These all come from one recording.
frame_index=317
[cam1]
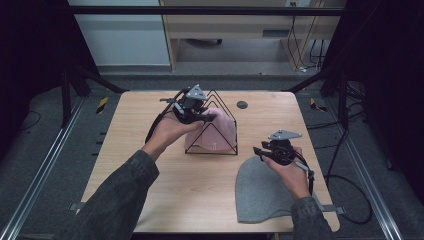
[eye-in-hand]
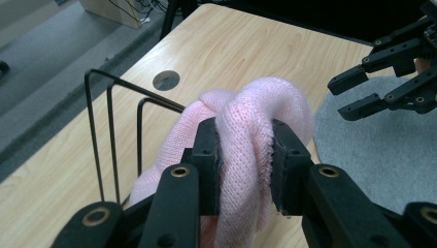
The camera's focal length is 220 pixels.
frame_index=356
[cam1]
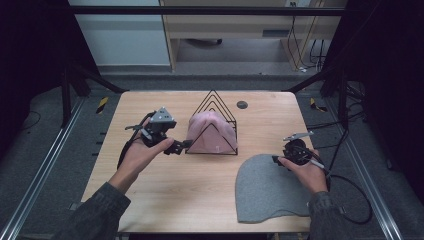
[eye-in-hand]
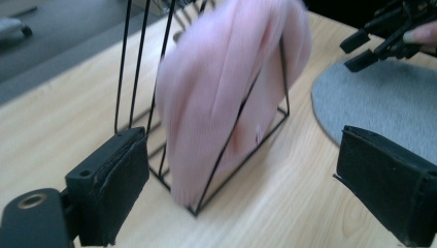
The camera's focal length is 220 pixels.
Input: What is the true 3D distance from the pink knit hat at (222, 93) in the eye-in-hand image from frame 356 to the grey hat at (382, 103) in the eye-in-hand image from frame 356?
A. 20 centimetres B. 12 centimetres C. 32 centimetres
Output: C
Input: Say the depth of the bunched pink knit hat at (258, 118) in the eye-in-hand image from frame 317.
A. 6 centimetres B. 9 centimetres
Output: B
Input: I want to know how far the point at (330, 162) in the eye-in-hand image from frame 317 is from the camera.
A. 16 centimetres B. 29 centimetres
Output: B
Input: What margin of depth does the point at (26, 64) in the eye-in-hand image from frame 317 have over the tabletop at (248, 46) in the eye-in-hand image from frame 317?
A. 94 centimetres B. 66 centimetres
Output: A
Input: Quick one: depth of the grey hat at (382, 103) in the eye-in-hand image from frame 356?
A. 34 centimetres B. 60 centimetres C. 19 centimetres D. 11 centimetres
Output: A
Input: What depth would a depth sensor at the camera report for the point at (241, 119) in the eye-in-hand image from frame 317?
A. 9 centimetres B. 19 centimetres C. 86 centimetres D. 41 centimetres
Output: A
